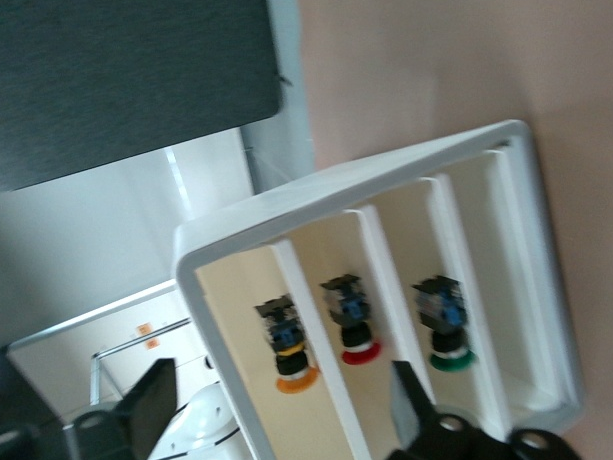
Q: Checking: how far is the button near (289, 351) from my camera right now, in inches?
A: Roughly 12.6 inches
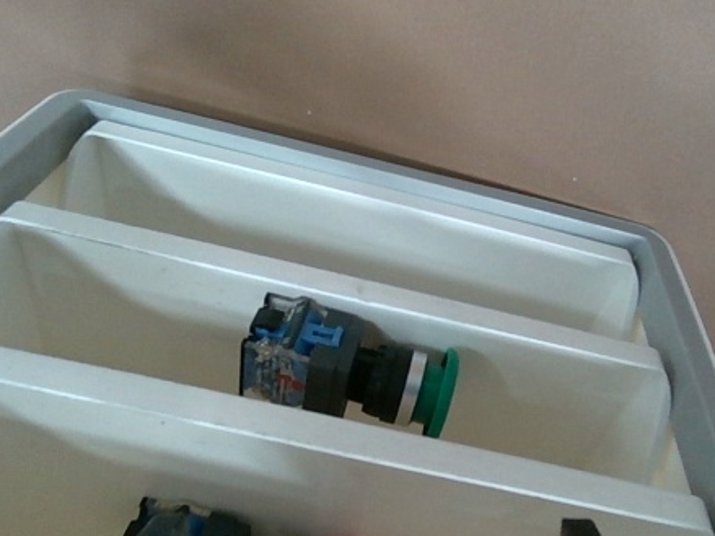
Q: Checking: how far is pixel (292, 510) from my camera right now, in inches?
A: Roughly 8.3 inches
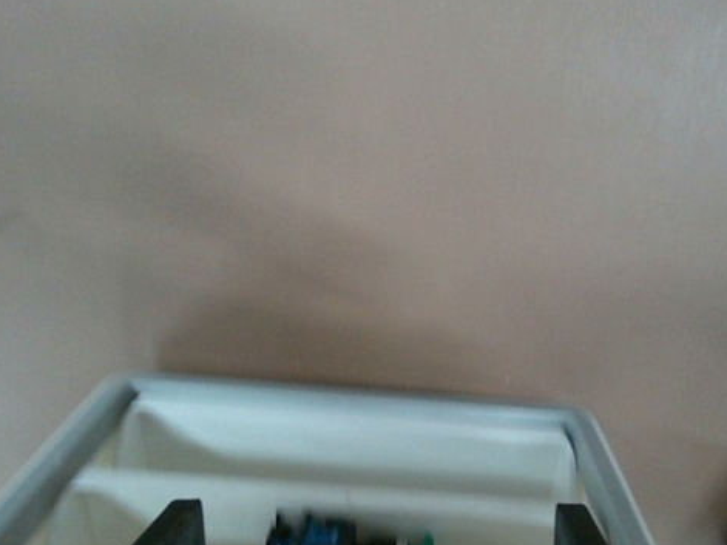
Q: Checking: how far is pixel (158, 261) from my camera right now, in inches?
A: Roughly 13.6 inches
